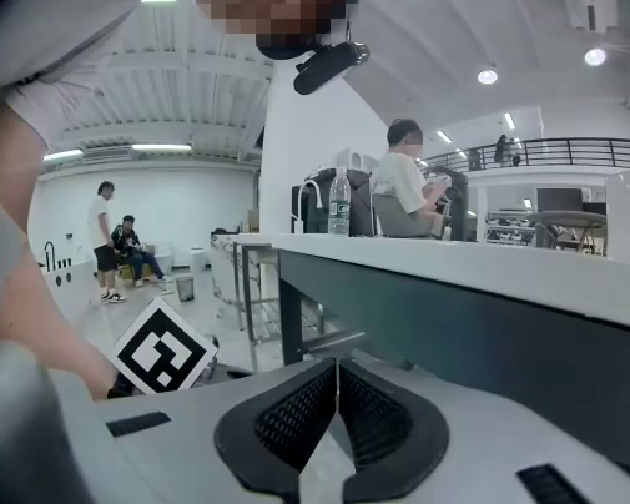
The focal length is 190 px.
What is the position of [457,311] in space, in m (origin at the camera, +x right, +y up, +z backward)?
(0.092, -0.038, -0.098)

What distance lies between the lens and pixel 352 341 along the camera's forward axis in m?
0.601

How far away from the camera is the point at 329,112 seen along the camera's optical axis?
2.484 m

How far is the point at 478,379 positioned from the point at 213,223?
493.2 centimetres

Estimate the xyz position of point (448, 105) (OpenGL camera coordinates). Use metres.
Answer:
(3.624, 4.298, -3.859)

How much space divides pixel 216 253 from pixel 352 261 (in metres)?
1.689

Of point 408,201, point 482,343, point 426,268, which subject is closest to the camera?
point 482,343

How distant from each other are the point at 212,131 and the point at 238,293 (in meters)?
3.085

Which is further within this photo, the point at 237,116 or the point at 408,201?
the point at 237,116

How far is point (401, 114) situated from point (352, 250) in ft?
22.650

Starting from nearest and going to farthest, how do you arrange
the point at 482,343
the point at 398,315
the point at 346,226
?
the point at 482,343 → the point at 398,315 → the point at 346,226

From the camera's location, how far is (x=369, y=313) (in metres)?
0.176

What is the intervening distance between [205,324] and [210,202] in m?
3.510

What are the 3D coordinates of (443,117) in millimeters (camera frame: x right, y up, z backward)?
(3724, 4173, -4299)

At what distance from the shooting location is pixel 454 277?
10.0cm

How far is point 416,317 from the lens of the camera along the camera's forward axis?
0.420 ft

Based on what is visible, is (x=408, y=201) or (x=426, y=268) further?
(x=408, y=201)

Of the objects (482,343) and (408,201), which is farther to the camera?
(408,201)

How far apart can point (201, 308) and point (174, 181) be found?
3537 mm

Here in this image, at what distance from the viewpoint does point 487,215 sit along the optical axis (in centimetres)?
373.8

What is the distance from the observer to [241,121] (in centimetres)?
288.2

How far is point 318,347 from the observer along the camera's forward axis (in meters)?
0.563

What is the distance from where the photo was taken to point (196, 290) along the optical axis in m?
2.574
